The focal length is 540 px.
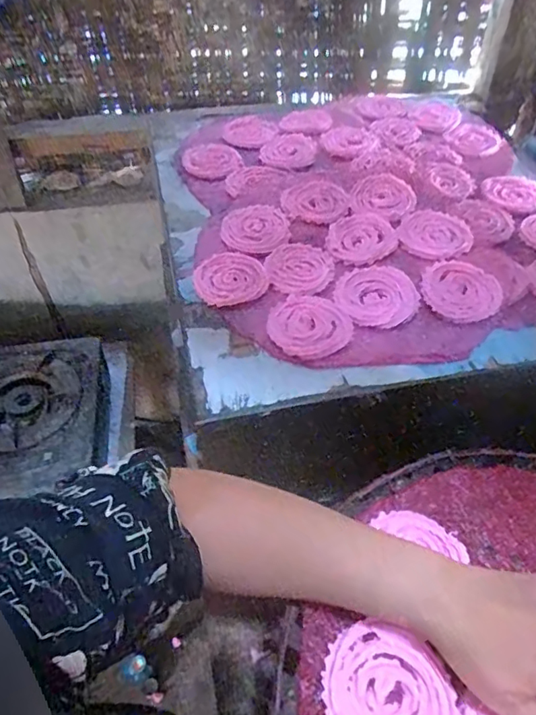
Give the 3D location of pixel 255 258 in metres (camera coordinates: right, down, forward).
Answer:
(-0.014, -0.113, 0.619)

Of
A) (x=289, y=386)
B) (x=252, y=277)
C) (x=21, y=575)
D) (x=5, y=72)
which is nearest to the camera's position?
(x=21, y=575)

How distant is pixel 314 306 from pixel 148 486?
0.30 meters

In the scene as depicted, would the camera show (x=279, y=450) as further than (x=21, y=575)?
Yes

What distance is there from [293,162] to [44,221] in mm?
575

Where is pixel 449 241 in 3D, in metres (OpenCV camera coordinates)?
(0.212, -0.135, 0.627)

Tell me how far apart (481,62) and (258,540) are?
3.630 feet

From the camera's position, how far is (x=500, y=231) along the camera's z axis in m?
0.66

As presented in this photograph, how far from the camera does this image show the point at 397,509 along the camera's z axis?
0.45 meters

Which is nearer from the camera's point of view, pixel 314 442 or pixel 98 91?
pixel 314 442

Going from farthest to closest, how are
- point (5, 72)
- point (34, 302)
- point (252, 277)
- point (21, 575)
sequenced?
point (34, 302) > point (5, 72) > point (252, 277) > point (21, 575)

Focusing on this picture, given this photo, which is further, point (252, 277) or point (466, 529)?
point (252, 277)

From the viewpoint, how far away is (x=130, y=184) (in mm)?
1118

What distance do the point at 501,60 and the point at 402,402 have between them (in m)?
0.89

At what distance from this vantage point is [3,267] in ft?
3.81

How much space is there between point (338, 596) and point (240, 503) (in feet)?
0.29

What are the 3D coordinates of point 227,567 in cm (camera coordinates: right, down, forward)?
(-2.6, 13.3, 34.2)

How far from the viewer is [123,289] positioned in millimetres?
1226

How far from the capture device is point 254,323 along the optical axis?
1.813ft

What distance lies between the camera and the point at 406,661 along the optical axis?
14.84 inches

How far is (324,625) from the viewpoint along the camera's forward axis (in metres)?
0.40

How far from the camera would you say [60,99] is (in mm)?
1020

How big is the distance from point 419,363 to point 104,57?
2.878ft
